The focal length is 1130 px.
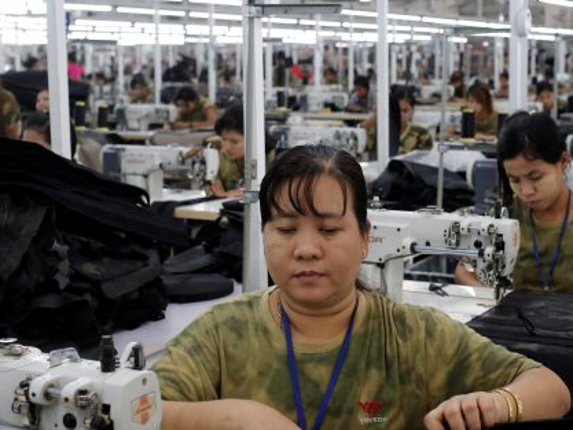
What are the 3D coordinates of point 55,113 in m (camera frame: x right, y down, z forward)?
(-0.80, -0.35, 3.96)

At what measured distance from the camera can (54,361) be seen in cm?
172

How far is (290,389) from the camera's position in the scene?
1.97 meters

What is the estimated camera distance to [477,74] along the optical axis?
77.3 feet

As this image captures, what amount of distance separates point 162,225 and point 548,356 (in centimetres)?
114

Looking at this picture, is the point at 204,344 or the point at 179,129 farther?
the point at 179,129

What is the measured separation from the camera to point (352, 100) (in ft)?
46.6

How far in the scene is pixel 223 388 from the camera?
2.01 meters

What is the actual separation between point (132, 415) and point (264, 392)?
1.41 feet

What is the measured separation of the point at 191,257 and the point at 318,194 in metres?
2.25

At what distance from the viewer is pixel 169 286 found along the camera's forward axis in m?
3.63

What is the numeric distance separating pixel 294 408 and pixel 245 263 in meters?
1.20

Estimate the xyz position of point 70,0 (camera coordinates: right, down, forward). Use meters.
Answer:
(-2.30, -2.29, 12.28)

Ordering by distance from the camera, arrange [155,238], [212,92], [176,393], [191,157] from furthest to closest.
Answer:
1. [212,92]
2. [191,157]
3. [155,238]
4. [176,393]

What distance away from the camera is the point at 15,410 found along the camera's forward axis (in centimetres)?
172

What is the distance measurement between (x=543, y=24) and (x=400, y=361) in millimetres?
17148

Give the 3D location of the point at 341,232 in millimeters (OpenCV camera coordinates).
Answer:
(93, 30, 1909)

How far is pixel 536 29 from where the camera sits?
49.2 ft

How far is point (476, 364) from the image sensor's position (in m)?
2.02

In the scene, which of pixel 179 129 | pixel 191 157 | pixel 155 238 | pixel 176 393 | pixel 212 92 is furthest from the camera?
pixel 212 92

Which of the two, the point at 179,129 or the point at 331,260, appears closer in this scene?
the point at 331,260

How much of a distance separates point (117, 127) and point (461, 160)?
20.7 feet

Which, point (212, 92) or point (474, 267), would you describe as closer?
point (474, 267)
